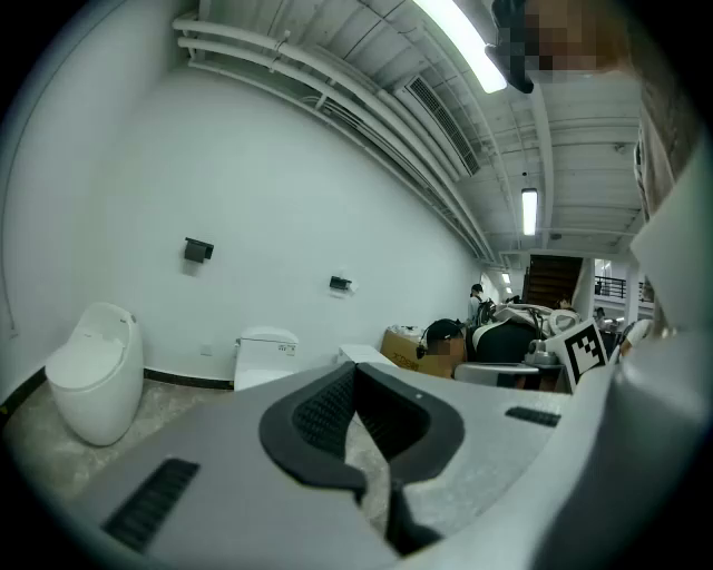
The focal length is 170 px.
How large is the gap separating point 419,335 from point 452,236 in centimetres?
215.7

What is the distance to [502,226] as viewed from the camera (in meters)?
2.71

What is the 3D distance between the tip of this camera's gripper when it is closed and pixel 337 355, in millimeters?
1674

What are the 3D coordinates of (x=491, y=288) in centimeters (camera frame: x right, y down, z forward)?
(475.7, 25.6, 490.7)

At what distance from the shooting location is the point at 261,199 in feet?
3.62

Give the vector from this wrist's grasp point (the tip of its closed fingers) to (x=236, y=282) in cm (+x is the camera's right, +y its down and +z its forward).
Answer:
(-86.0, -4.9, 95.7)

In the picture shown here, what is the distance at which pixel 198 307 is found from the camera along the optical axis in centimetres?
91.3

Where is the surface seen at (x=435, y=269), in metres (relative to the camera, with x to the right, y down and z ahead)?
(1.319, -0.192, 2.615)

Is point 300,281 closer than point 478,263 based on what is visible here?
Yes

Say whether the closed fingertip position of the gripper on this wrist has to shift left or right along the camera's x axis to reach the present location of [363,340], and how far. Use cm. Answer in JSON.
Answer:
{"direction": "right", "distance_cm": 8.9}

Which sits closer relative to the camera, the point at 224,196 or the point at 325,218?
the point at 224,196

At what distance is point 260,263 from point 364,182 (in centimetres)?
133.5

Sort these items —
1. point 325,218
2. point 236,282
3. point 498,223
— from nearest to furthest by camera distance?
point 236,282 → point 325,218 → point 498,223

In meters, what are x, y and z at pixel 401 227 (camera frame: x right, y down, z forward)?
(0.593, -0.690, 2.046)

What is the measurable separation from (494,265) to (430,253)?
3244 mm

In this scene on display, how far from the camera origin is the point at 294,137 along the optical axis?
3.821 ft

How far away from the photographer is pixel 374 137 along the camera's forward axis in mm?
1485

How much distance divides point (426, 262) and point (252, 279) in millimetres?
2273

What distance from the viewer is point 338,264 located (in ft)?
5.10

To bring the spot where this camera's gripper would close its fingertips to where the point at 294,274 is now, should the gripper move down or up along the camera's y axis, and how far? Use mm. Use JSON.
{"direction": "up", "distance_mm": 112}

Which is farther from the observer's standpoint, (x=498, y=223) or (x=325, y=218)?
(x=498, y=223)

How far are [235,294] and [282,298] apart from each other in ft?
1.17

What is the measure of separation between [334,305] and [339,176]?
4.105ft

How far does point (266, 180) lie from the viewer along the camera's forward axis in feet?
3.62

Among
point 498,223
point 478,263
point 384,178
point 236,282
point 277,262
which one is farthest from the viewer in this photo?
point 478,263

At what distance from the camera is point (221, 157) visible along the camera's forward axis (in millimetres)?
870

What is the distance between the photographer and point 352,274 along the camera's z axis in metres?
1.66
